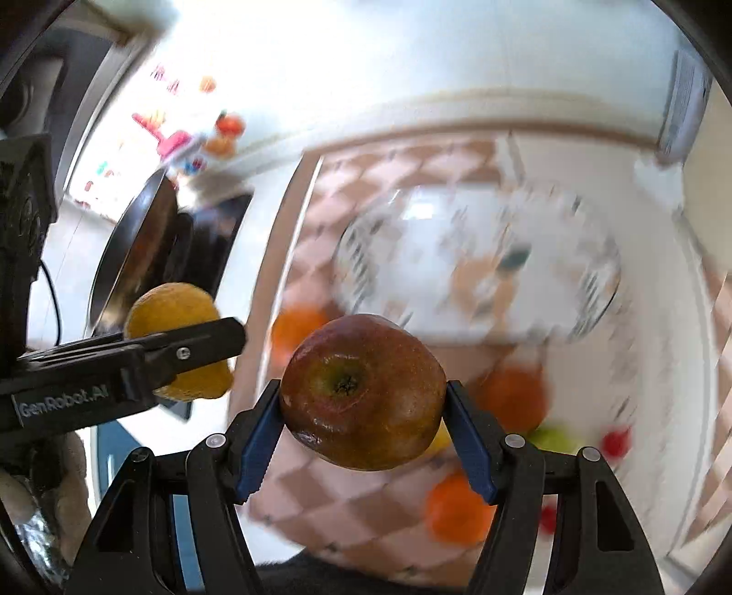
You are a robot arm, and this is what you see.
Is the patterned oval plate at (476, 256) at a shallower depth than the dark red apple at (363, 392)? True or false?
false
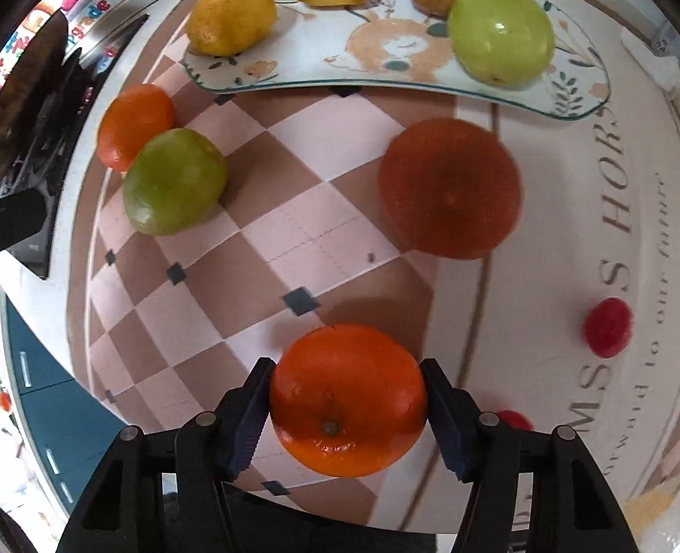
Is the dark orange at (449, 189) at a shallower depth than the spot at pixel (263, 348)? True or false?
true
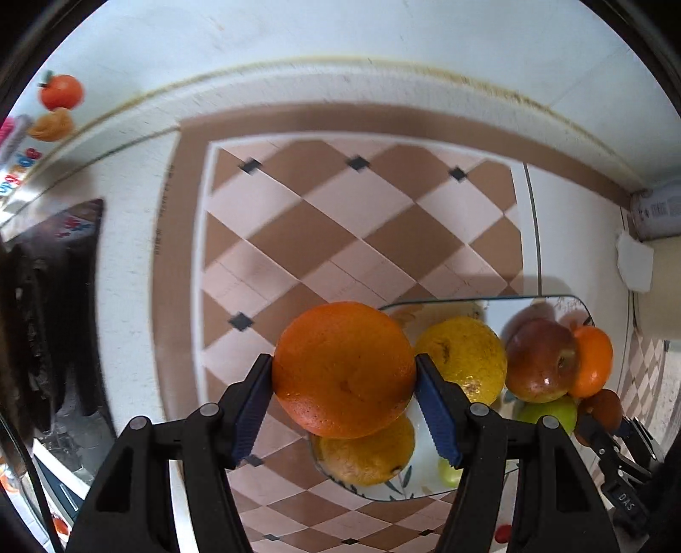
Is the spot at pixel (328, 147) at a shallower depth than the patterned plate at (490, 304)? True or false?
false
